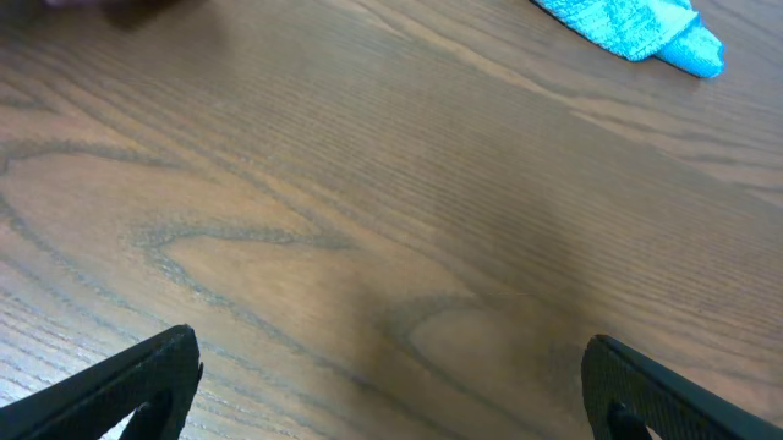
pointing at the cloth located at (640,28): required horizontal and vertical move
=> 8.6 inches to the right and 3.1 inches up
Still short of the cloth after the jaws advance 22 inches straight ahead? True or false?
=> false
